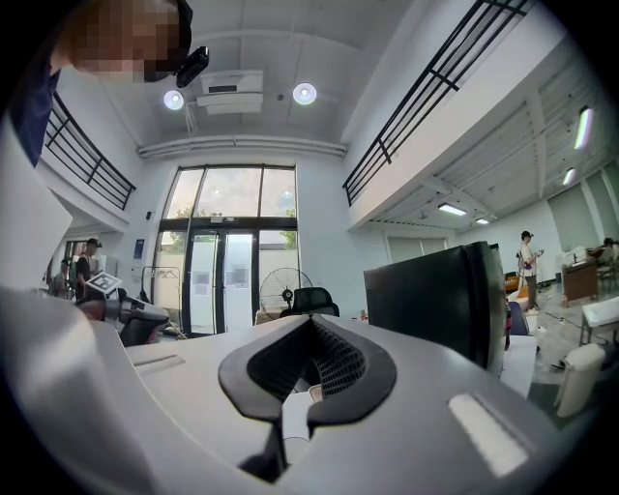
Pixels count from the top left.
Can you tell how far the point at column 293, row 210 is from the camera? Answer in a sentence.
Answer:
It's about 3.56 metres away.
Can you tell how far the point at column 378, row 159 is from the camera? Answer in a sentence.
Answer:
It's about 2.29 metres away.
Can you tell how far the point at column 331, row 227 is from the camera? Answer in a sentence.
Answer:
It's about 3.33 metres away.
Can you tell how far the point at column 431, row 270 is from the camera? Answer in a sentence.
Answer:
It's about 0.28 metres away.
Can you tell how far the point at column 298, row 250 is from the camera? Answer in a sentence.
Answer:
It's about 3.19 metres away.
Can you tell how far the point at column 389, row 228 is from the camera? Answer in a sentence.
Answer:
It's about 3.71 metres away.
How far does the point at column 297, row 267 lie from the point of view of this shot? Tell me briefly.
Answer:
Somewhere near 3.22 metres.
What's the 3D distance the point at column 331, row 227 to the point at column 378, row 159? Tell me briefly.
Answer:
Best guess: 1.73 metres.
